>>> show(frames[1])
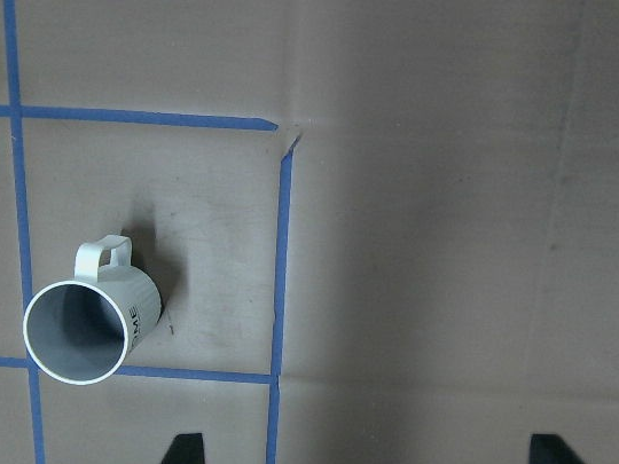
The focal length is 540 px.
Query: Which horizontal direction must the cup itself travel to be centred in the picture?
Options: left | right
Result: right
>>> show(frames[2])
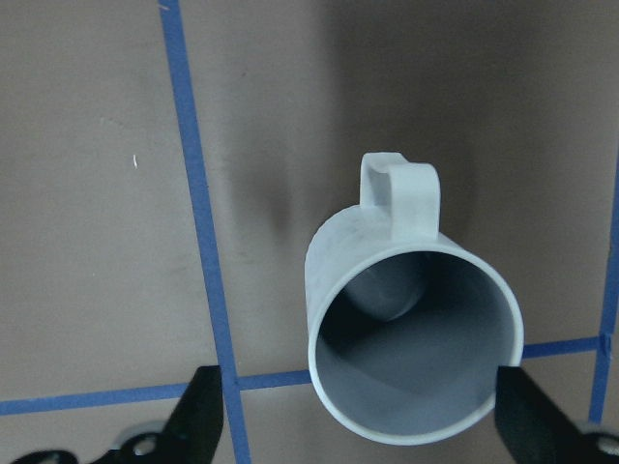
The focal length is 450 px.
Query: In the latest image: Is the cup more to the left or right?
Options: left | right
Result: right
